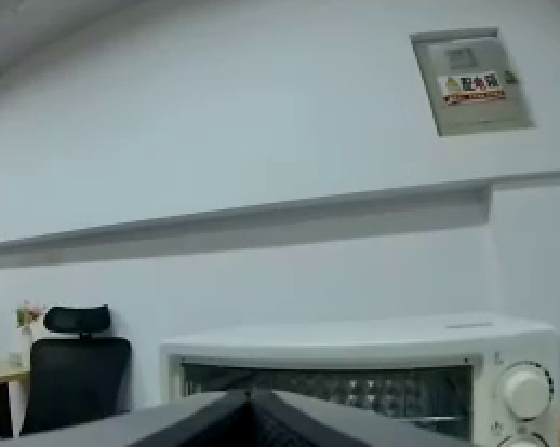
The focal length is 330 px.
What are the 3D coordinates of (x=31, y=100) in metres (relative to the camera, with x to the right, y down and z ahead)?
(-1.876, -0.963, 1.999)

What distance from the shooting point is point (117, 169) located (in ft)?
5.39

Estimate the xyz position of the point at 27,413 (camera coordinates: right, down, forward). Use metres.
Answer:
(-1.167, 0.899, 1.130)

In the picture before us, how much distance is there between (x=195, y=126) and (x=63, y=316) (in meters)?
1.23

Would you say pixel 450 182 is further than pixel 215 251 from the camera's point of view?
No

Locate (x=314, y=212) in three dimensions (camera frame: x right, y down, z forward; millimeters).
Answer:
(160, -50, 1504)

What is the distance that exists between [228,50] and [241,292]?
1287mm

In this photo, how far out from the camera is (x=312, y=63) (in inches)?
59.76

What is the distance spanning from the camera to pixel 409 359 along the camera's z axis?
283mm

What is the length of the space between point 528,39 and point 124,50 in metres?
2.32

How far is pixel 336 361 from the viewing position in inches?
11.99

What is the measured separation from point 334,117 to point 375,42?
472mm

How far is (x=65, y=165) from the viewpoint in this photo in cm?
175.5

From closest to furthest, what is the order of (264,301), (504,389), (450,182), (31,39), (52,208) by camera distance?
(504,389) < (450,182) < (264,301) < (52,208) < (31,39)

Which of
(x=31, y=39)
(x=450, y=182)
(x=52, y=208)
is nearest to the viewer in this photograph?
(x=450, y=182)

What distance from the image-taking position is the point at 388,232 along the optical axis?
142.0cm

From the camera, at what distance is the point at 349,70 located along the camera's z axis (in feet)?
4.81

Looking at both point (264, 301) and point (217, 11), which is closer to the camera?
point (264, 301)

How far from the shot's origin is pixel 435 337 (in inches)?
11.05

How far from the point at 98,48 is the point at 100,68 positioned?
20.9 centimetres

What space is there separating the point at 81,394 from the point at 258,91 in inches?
67.69

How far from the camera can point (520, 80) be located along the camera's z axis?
1284 millimetres

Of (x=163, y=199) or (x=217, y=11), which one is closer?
(x=163, y=199)
